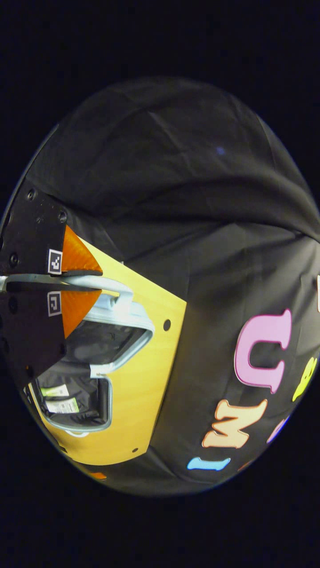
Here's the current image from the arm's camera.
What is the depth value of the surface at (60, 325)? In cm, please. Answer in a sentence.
From the lens, the surface at (60, 325) is about 6.4 cm away.
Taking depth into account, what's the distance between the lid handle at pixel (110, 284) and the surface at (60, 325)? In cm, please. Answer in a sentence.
As the crow flies, the lid handle at pixel (110, 284) to the surface at (60, 325) is 8.0 cm.
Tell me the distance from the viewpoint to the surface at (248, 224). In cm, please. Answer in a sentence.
The estimated depth of the surface at (248, 224) from the camera is 50.6 cm.
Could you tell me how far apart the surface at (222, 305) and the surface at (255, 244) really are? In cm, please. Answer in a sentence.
The distance of the surface at (222, 305) from the surface at (255, 244) is about 34.2 cm.
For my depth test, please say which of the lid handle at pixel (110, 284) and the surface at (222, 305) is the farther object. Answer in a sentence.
Between the lid handle at pixel (110, 284) and the surface at (222, 305), the object deeper in the scene is the surface at (222, 305).
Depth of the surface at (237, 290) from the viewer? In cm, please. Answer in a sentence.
In camera coordinates, the surface at (237, 290) has a depth of 52.3 cm.
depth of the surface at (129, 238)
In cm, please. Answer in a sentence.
Judging by eye, the surface at (129, 238) is 87.7 cm from the camera.
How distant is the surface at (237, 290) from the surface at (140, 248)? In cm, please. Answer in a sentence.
The surface at (140, 248) and the surface at (237, 290) are 72.3 cm apart.
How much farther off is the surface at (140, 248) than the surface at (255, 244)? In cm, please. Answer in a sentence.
From the camera, the surface at (140, 248) is more distant than the surface at (255, 244) by 44.9 cm.
